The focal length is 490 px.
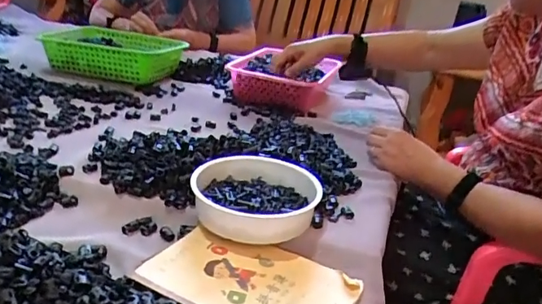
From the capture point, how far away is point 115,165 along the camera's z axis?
67.2 cm

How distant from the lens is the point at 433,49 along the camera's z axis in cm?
132.4

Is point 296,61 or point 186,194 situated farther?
point 296,61

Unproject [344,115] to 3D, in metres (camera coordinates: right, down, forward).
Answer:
(0.162, -0.081, 1.065)

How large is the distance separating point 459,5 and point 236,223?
2513 mm

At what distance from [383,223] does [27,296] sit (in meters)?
0.443

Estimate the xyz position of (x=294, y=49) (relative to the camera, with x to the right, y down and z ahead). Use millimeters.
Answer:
(51, -224, 1066)

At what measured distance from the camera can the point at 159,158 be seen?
0.680 m

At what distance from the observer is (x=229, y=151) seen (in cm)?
71.3

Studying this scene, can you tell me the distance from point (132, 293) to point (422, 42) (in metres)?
1.010

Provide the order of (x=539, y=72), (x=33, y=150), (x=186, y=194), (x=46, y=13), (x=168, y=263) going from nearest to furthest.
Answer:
(x=168, y=263) < (x=186, y=194) < (x=33, y=150) < (x=539, y=72) < (x=46, y=13)

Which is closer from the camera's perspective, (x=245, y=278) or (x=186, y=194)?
(x=245, y=278)

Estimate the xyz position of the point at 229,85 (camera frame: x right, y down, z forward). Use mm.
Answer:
(-98, -155, 1131)

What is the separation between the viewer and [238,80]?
109.0cm

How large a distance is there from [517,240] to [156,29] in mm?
1080

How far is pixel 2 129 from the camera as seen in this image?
0.778 m

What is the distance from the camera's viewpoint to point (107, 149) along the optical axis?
725mm

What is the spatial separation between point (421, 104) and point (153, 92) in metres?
2.140

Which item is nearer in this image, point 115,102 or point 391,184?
point 391,184

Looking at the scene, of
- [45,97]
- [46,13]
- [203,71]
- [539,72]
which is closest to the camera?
[539,72]

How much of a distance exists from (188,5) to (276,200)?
109.5cm

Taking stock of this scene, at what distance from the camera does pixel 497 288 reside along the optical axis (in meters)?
0.762

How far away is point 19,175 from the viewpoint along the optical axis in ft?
2.069
